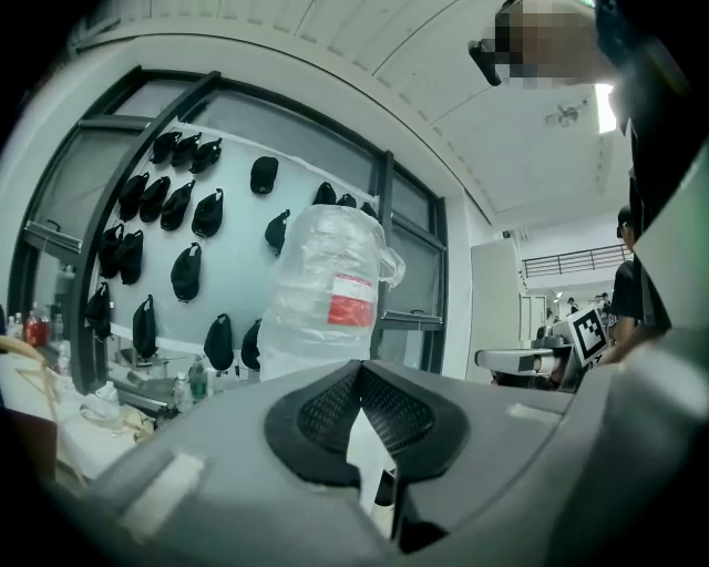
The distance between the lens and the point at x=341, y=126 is 43 in.
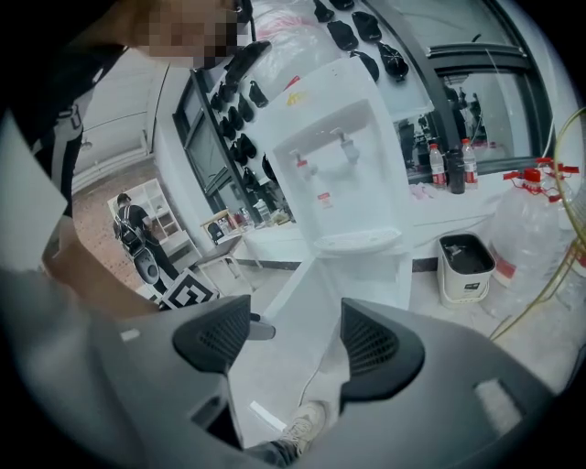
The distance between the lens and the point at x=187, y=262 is 86 in.
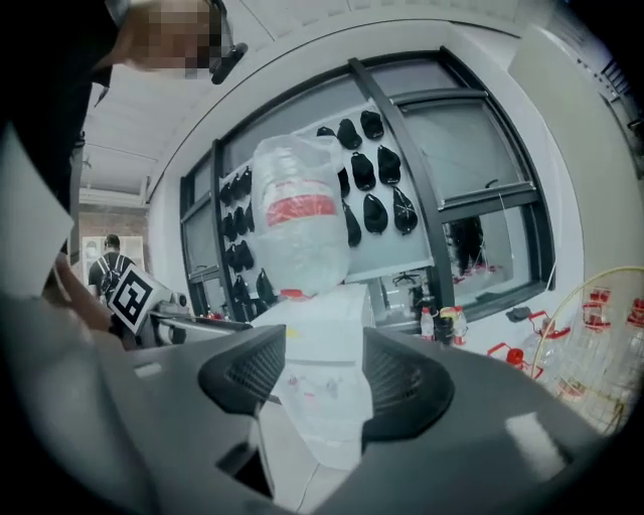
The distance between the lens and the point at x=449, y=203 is 27 in.
